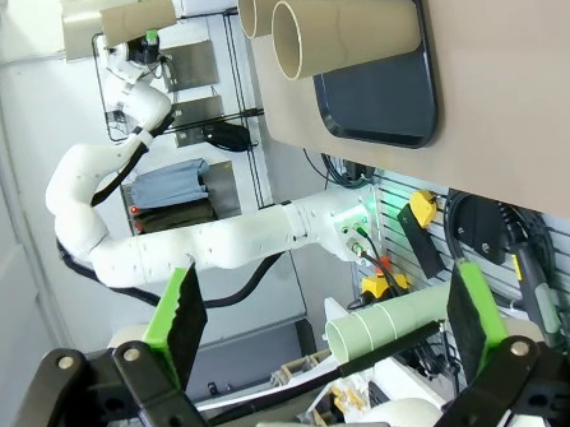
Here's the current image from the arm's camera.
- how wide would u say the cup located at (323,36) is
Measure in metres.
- Width-wise, the cup located at (323,36) comes in at 0.070 m.
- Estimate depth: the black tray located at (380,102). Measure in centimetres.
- The estimated depth of the black tray located at (380,102) from the camera is 64.8 cm.
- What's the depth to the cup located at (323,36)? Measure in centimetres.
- The cup located at (323,36) sits 45.8 cm from the camera.
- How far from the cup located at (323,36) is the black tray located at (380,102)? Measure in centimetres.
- The real-world distance between the black tray located at (380,102) and the cup located at (323,36) is approximately 21.4 cm.
